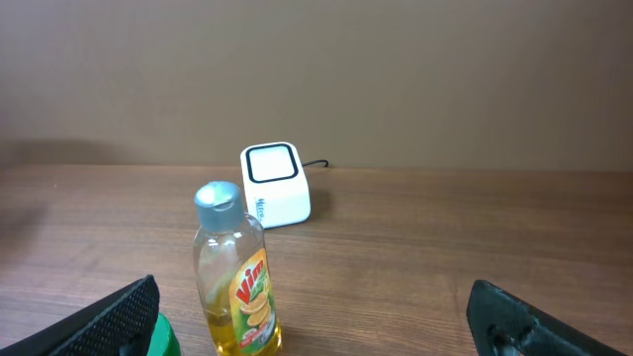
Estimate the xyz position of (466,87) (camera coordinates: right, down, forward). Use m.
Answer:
(0.255, -0.150, 0.532)

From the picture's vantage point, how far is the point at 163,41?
0.597 meters

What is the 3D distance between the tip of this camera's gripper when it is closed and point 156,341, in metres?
0.168

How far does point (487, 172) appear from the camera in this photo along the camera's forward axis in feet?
1.895

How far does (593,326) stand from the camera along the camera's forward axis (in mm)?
286

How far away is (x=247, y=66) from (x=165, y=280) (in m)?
0.391

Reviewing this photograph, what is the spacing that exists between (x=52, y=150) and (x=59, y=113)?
0.113 meters

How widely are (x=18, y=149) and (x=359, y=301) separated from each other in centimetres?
92.6

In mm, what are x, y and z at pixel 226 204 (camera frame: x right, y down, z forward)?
(-58, 18, 215)

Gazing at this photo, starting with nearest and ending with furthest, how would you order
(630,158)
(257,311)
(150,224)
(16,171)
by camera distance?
(257,311), (150,224), (630,158), (16,171)

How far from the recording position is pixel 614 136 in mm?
524

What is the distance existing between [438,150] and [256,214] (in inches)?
13.92

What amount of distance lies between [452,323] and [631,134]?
0.489 meters

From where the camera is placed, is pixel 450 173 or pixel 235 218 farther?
pixel 450 173

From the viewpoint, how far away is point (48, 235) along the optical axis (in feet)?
1.599

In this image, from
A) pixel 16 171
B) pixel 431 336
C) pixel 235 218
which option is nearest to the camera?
pixel 235 218

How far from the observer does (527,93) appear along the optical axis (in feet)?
1.700

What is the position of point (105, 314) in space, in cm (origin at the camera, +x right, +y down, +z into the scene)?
(-4.7, 3.1, 7.1)

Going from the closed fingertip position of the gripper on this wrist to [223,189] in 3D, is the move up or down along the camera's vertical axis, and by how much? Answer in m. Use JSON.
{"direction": "up", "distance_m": 0.026}

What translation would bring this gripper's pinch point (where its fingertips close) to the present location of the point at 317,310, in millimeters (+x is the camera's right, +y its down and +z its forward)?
(5, 100, 230)

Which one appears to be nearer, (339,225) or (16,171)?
(339,225)

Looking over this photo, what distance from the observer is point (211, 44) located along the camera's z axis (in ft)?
1.915

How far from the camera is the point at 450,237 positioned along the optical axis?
41.4 cm

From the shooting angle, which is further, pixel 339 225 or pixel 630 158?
pixel 630 158

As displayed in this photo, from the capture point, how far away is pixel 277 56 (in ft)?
1.868

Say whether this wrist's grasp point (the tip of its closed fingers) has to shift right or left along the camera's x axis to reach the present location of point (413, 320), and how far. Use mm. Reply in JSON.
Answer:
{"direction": "right", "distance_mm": 96}

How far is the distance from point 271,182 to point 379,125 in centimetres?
24.5
